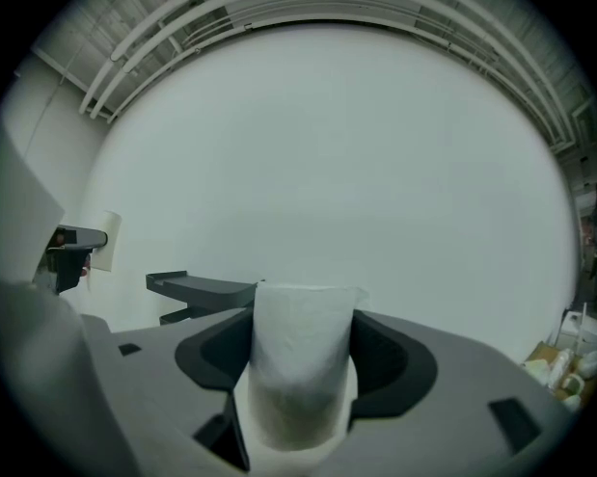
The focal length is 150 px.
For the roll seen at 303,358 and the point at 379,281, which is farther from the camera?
the point at 379,281
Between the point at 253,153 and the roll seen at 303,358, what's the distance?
30.1 cm
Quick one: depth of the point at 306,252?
21.9 cm
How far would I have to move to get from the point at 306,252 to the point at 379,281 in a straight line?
12.1 cm
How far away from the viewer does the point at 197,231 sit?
24.6 cm
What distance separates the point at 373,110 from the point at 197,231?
43.0 cm
